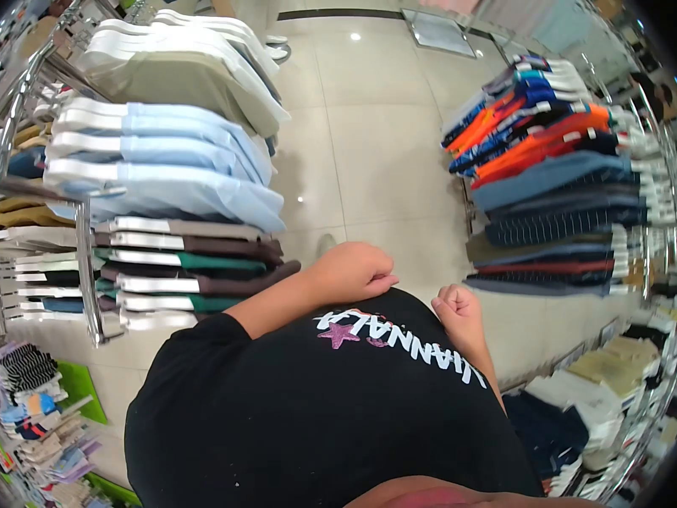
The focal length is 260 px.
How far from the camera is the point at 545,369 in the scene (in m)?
1.816

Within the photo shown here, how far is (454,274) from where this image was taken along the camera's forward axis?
1558mm

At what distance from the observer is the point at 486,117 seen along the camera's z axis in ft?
3.009

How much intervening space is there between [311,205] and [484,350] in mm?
1314

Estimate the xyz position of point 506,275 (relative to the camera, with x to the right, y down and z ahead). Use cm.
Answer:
(69.2, 8.3, 90.6)

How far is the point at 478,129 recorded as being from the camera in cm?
102.1

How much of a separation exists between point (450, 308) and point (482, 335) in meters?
0.077

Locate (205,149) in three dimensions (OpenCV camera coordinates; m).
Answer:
(-0.188, -0.153, 0.319)

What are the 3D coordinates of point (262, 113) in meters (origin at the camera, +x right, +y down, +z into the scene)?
(-0.161, -0.309, 0.493)

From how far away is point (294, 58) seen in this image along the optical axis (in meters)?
1.617

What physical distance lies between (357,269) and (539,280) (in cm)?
80.5

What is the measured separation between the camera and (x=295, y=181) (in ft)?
5.081

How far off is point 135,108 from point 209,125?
12.7 centimetres

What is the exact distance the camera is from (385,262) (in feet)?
1.216

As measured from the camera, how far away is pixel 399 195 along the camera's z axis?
1544mm

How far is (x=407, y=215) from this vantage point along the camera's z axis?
1568 millimetres
